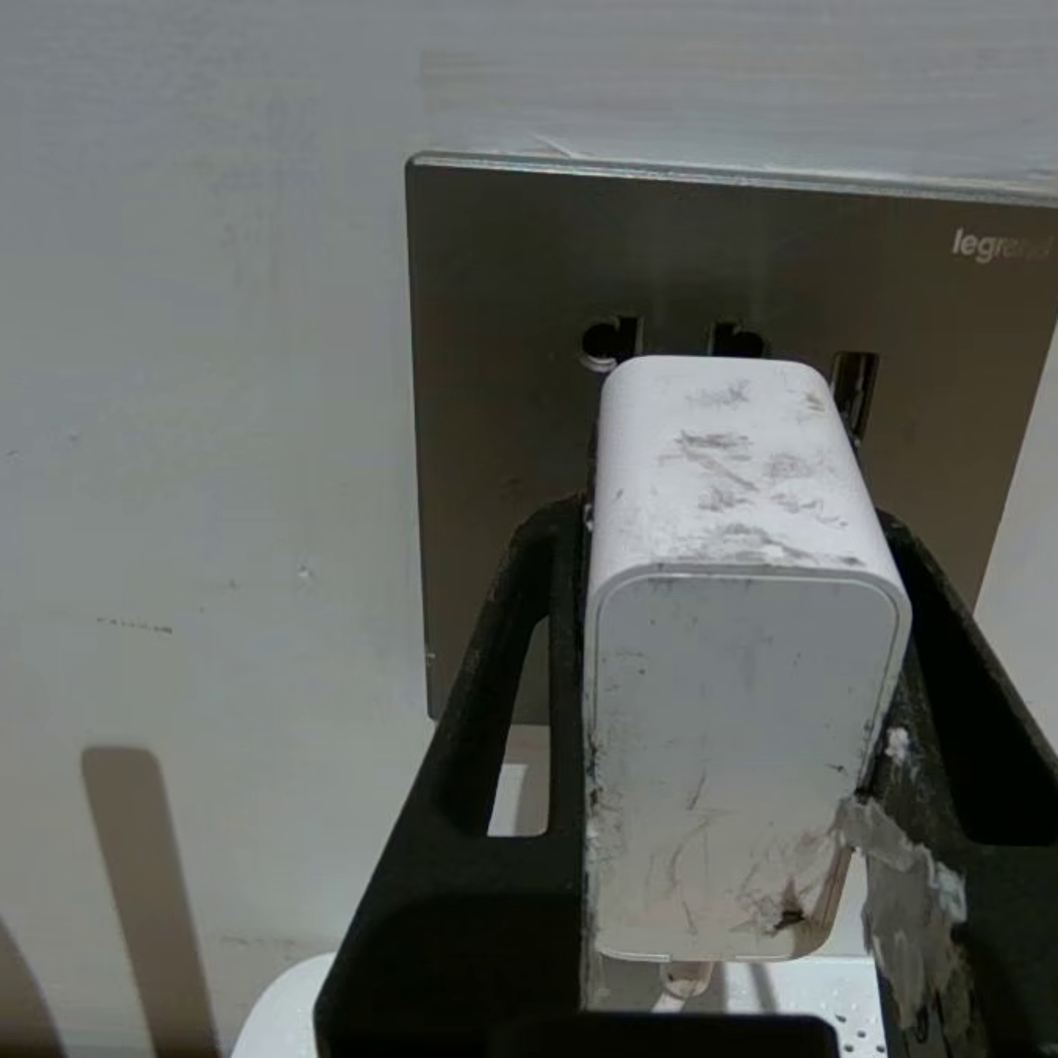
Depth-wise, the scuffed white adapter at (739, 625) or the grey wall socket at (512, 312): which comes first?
The scuffed white adapter
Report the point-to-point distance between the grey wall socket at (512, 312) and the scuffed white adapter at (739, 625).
5.9 centimeters
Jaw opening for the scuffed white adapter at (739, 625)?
3.1 centimeters
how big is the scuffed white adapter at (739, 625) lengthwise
7.2 centimeters
